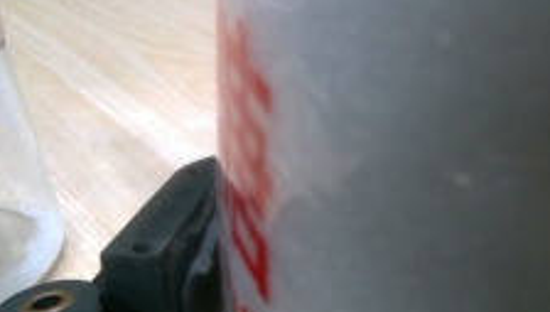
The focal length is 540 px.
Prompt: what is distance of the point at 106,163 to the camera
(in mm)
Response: 256 mm

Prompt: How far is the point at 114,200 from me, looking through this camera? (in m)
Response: 0.231 m

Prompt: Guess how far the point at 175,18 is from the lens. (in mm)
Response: 433 mm

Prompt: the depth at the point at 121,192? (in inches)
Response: 9.3 in

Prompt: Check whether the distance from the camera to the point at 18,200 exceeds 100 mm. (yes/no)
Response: Yes

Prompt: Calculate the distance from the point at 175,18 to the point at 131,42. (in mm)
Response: 56 mm

